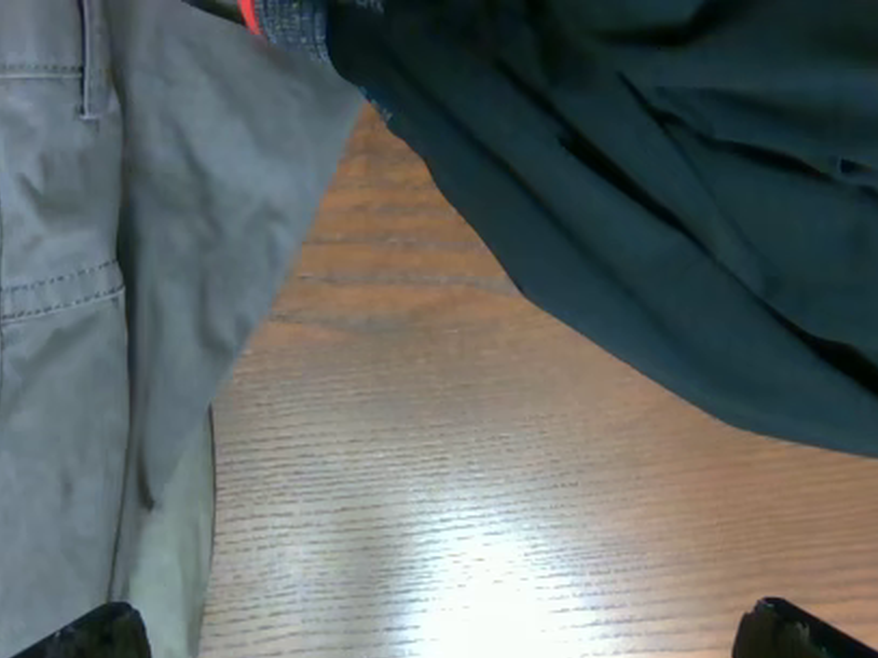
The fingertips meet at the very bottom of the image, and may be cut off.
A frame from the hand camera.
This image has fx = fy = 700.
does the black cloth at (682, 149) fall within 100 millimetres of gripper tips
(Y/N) N
